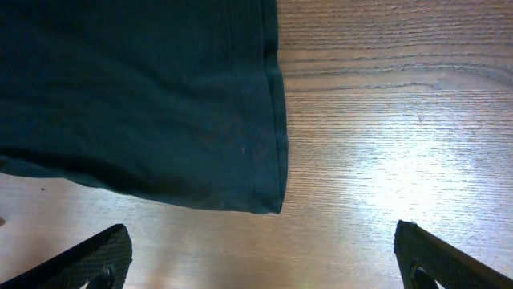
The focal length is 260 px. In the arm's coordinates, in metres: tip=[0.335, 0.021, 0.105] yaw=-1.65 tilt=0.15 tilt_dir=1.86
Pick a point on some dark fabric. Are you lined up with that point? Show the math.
Dark fabric: at (143, 99)
Going straight down, the gripper lands at: (276, 120)
Error right in the picture: about -0.104 m
Error up in the picture: about 0.011 m
Picture right, in the arm's axes = (cos(yaw), sin(yaw)) = (cos(-1.65), sin(-1.65)) = (-0.079, -0.997)
Picture up, in the arm's axes = (-sin(yaw), cos(yaw)) = (0.997, -0.079)
Move = error right * picture right + error up * picture up = -0.104 * (-0.079, -0.997) + 0.011 * (0.997, -0.079) = (0.019, 0.103) m
New position = tip + move = (0.335, 0.021) + (0.019, 0.103) = (0.354, 0.124) m
Distance to move = sqrt(0.019^2 + 0.103^2) = 0.105 m
Lined up (within 0.02 m)? 0.105 >= 0.02, so no
